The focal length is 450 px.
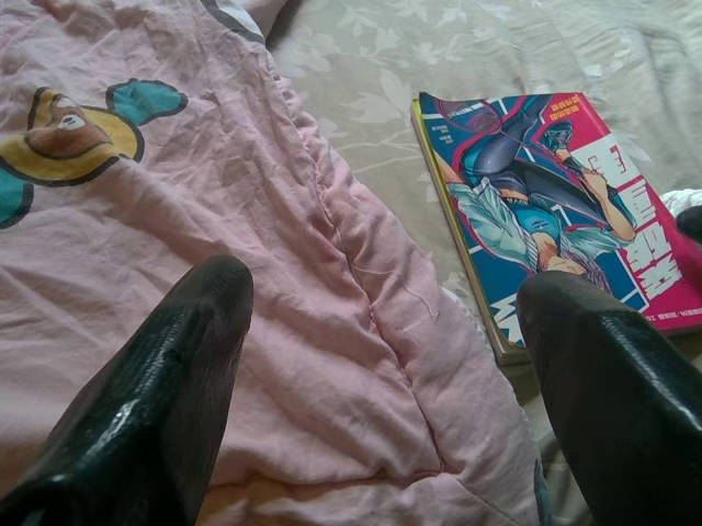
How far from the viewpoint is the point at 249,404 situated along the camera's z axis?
7.21 inches

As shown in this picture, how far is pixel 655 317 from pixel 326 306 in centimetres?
17.5

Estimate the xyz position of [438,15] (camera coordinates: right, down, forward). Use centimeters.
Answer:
(7.7, -22.4, 40.0)

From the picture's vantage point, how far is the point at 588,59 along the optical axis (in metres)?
0.38

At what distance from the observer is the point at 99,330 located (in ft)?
0.60

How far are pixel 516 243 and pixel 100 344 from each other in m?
0.21

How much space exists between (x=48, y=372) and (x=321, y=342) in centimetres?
10.9

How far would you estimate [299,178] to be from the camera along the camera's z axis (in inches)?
9.31

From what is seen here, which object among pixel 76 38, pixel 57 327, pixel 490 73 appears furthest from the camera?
pixel 490 73

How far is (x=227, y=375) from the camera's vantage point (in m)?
0.09

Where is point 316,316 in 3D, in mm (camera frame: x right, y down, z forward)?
(-17, 26, 208)

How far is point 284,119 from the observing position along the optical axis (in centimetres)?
24.9

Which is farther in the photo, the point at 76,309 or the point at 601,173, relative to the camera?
the point at 601,173

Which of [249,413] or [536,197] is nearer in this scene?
[249,413]

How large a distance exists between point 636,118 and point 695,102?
0.234ft

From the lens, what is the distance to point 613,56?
389 mm

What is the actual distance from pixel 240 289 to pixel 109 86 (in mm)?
224

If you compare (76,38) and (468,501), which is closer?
(468,501)

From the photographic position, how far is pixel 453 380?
0.20 m

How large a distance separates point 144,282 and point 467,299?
0.528 ft

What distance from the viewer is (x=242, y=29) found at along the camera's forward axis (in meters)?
0.27

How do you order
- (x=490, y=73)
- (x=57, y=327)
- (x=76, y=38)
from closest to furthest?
(x=57, y=327), (x=76, y=38), (x=490, y=73)

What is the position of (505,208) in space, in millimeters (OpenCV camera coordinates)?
(92, -31, 268)
